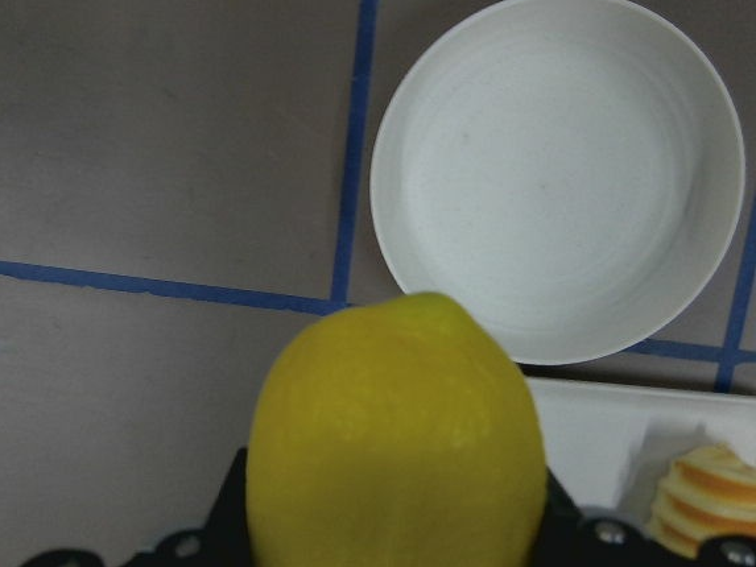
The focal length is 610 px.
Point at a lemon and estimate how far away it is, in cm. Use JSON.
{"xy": [396, 454], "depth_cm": 11.4}
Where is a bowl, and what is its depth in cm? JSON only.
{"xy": [558, 177], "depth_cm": 35.1}
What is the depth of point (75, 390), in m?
0.387
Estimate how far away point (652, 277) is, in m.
0.354
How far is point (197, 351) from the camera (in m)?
0.380
